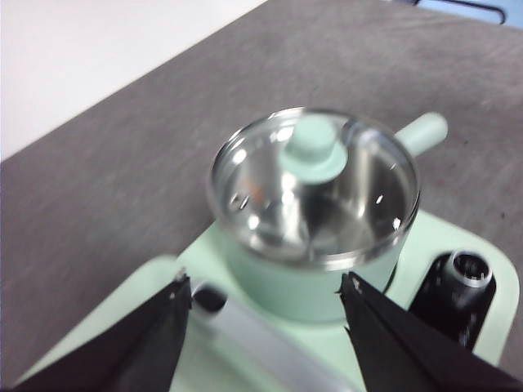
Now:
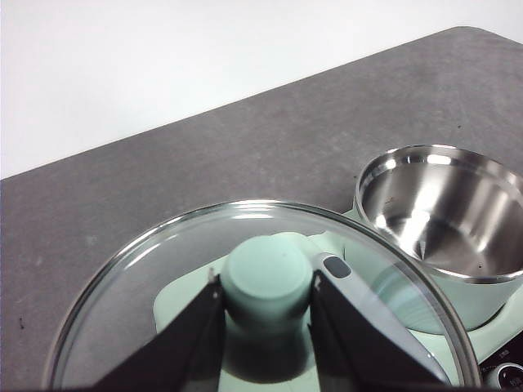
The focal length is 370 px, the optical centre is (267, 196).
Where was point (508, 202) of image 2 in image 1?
[373, 161]
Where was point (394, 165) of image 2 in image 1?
[249, 154]
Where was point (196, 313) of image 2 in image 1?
on the gripper
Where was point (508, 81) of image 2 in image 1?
[349, 31]
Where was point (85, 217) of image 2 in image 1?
out of view
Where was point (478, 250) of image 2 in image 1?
[359, 215]
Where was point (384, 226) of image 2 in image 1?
[258, 223]
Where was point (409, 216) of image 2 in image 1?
[281, 201]
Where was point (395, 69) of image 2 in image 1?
[241, 42]
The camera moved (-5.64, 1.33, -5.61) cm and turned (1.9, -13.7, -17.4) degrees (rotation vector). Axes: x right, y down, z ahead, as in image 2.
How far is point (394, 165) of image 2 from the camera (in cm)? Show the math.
In image 1: (249, 154)
Lens distortion: small
With the camera's turn undone = (249, 154) rotated by (-1.9, 13.7, 17.4) degrees = (349, 176)
Shift in x = 349 − 394 = -45 px
Pixels from centre = 349 − 267 = 82 px
Depth = (focal length × move right − pixels from centre × move ahead) / shift = (370 × (-5.64) − 82 × (-5.61)) / (-45) = (-2086.8 − (-460.02)) / (-45) = -1626.78 / (-45) = 36.2 cm
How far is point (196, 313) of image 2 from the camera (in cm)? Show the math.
In image 1: it moves with the camera, so can't triangulate
Estimated depth ≈ 9.4 cm
